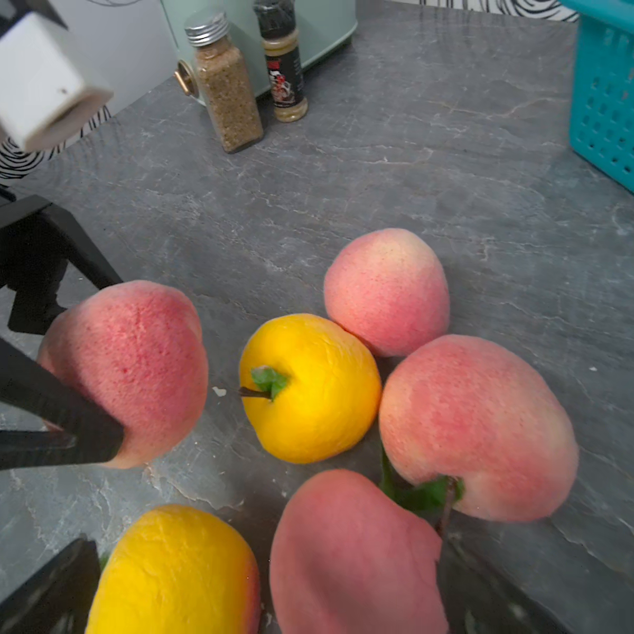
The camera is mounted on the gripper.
Starting from the current fingertip position, how should the arm move in the gripper frame to reach the pink-orange peach at (385,282)? Reply in plain English.
To get to the pink-orange peach at (385,282): 6.2 centimeters right, 1.7 centimeters up and 11.7 centimeters forward.
